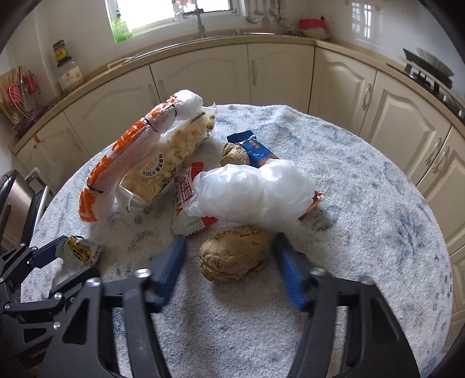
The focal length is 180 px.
Q: Which is farther out, the white bag at (268, 196) or the blue wrapper at (259, 154)?
A: the blue wrapper
Q: Could a parallel gripper set to 6.6cm close around the white bag at (268, 196)?
A: yes
Q: If you stretched a string from the colourful fruit snack wrapper at (184, 225) straight to the white bag at (268, 196), how long would it be, in centimetres?
A: 7cm
Q: Along the viewing direction, how far away is the colourful fruit snack wrapper at (184, 225), in centimetres?
A: 13cm
Q: Could you tell me how long the white bag at (268, 196) is in the real world, in centimetres?
A: 8cm
